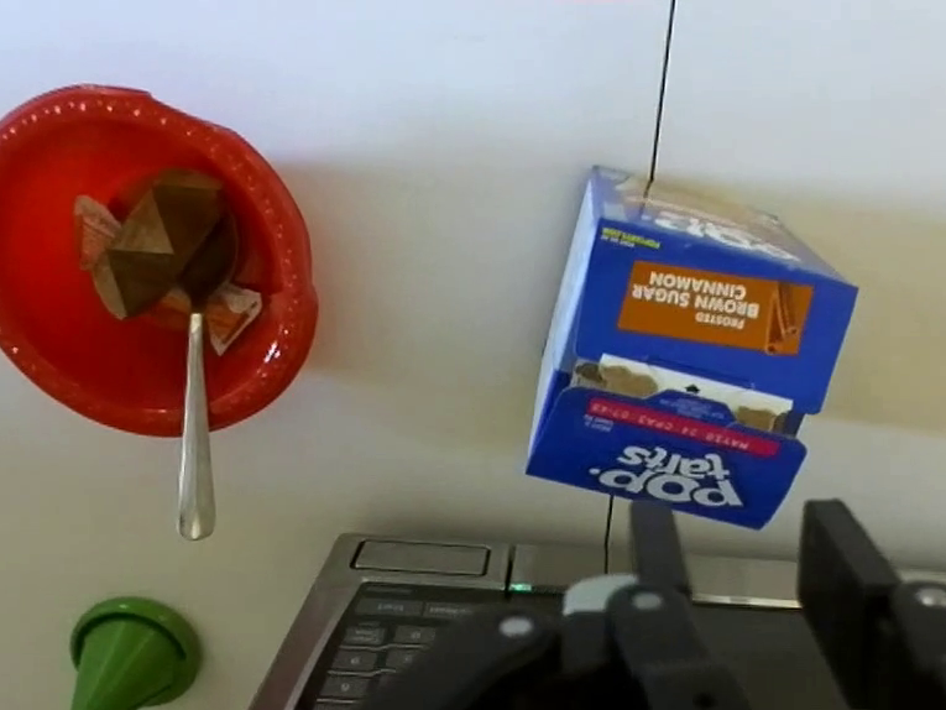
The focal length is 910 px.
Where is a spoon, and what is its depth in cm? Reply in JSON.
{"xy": [197, 434], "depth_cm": 41.0}
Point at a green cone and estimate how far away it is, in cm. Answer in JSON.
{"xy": [135, 669], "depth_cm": 49.5}
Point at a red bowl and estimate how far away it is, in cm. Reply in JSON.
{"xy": [56, 311], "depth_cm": 41.3}
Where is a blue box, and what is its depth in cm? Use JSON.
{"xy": [716, 311], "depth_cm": 29.8}
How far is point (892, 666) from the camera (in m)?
0.13
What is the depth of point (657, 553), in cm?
14.5
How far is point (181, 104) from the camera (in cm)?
40.6
